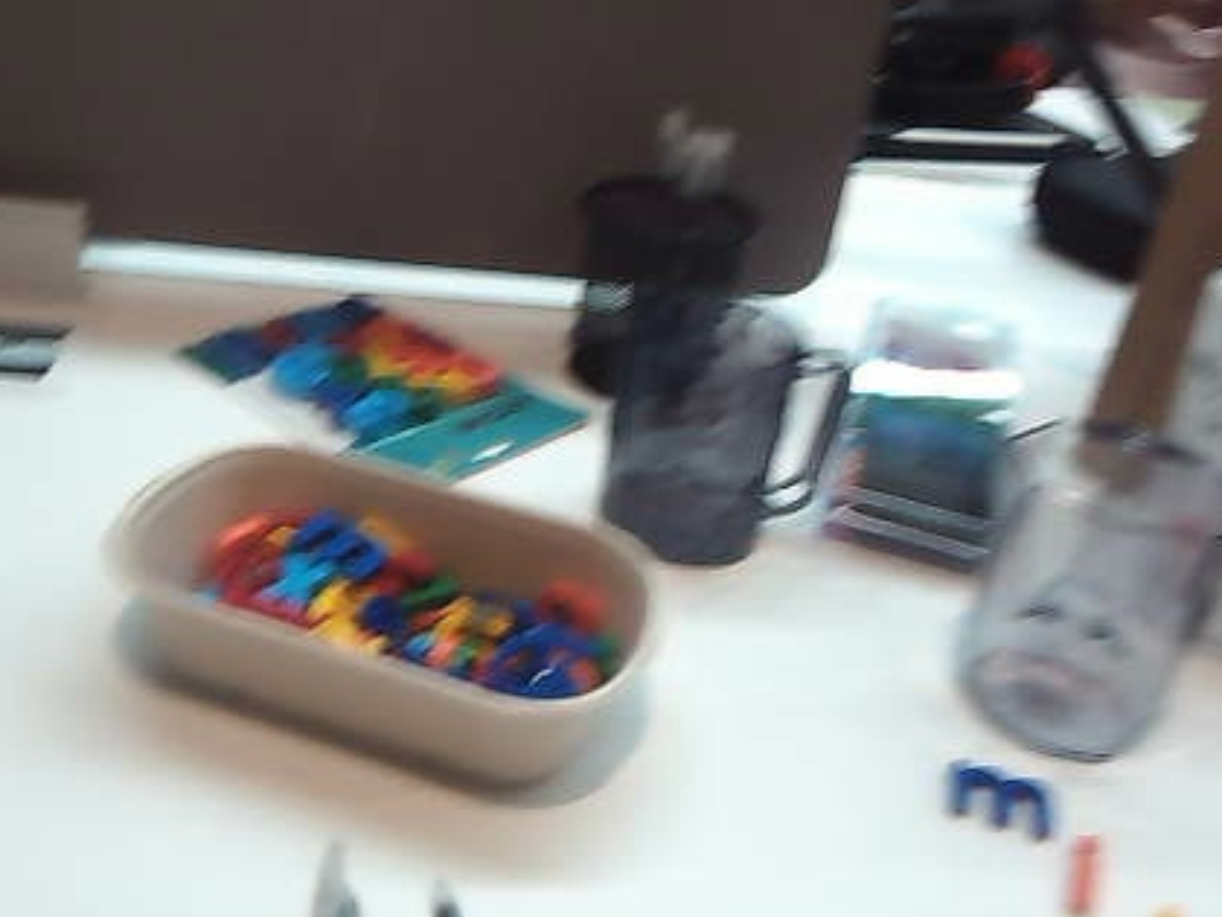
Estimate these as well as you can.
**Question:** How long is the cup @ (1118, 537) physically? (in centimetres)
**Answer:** 12 cm

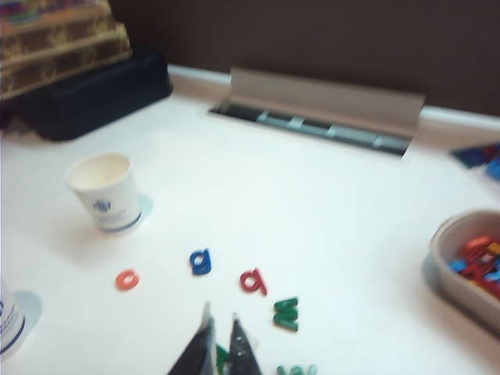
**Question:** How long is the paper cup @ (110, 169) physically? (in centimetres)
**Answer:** 9 cm

